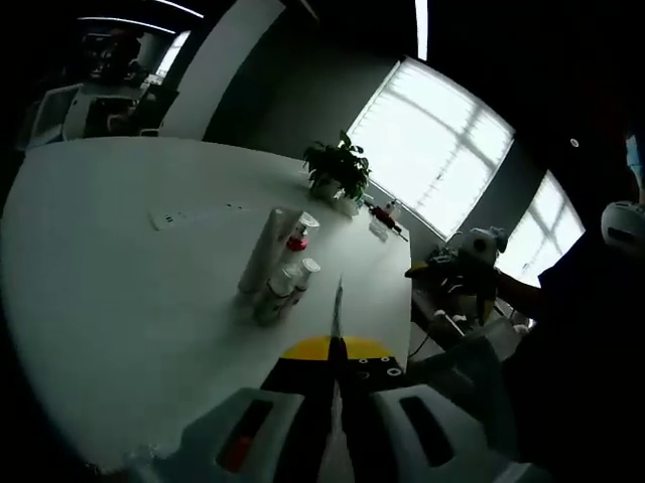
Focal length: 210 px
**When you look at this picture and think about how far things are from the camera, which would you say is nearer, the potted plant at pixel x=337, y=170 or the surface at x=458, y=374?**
the surface at x=458, y=374

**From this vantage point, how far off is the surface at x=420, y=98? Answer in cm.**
about 198.7 cm

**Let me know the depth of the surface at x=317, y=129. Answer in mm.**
about 2456 mm

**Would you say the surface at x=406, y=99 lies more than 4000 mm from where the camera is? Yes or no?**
no

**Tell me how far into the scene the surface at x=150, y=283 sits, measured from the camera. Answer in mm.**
about 239 mm

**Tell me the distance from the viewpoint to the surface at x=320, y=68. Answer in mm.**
about 2202 mm

